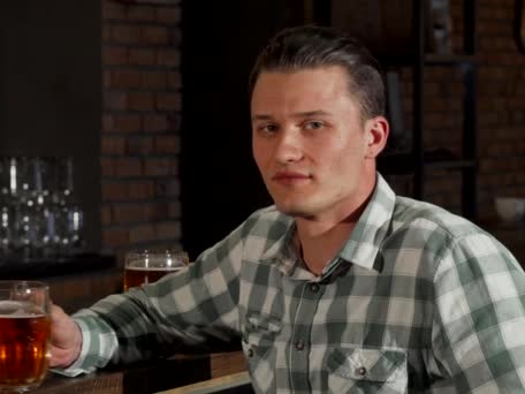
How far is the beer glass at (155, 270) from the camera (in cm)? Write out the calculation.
Opposite edges: (123, 273), (187, 254)
Actual size ≈ 11.7 cm
Size in the image = √((187 - 123)² + (273 - 254)²) = 67 px
Focal length ≈ 1770 px
Distance = focal length × actual size / size in the image = 1770 × 11.7 / 67 = 309.1 cm
